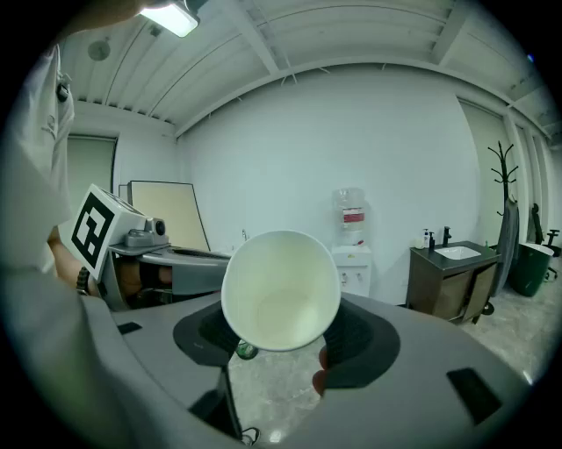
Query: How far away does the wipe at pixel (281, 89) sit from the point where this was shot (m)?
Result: wipe not visible
Query: Find any dispenser. Give the pixel, then the depth in m.
Result: (353, 250), 0.911 meters
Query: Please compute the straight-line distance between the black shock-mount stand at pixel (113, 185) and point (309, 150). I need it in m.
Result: not in frame
